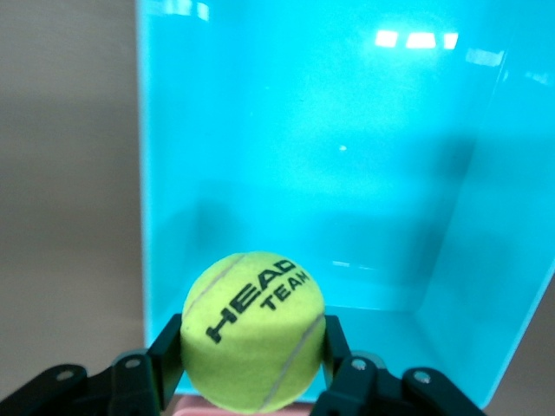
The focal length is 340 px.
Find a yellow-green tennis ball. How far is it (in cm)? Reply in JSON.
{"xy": [253, 322], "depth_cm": 12.2}
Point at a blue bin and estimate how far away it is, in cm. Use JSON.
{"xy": [365, 140], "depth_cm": 27.2}
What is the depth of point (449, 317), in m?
0.288
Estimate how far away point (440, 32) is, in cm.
24.5
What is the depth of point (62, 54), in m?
0.243
